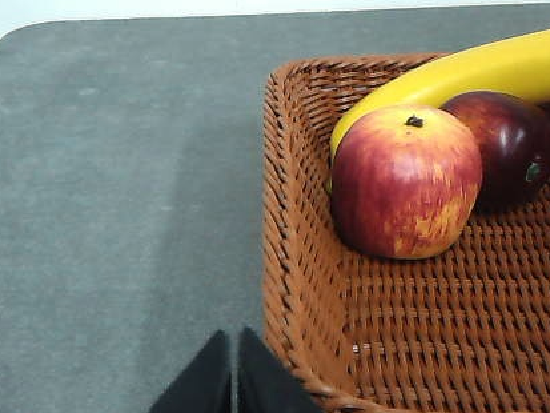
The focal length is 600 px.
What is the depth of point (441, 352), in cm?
25.9
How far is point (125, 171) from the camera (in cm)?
41.4
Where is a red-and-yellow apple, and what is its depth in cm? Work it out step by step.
Pixel: (406, 168)
Edge pixels: (403, 259), (409, 106)
Size in pixels = √((409 − 403)² + (259 − 106)²) = 153 px
True size ≈ 7.5 cm
Depth = focal length × true size / size in pixels = 600 × 7.5 / 153 = 29.4 cm
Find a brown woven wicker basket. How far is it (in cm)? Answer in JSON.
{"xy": [489, 360], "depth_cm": 25.5}
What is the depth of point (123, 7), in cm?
69.1
